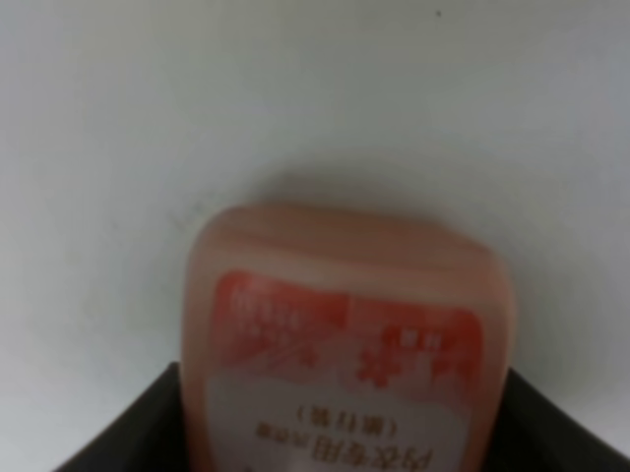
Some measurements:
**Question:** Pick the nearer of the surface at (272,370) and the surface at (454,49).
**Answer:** the surface at (272,370)

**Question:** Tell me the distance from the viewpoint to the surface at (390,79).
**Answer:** 120 mm

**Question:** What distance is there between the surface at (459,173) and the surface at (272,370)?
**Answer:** 58 mm

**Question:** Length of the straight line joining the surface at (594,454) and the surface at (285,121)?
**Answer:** 81 mm

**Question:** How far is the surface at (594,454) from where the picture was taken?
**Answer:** 81 mm

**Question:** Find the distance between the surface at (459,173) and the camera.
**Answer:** 123 mm

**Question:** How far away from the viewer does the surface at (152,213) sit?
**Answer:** 127 mm

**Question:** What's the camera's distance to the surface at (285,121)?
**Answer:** 122 mm

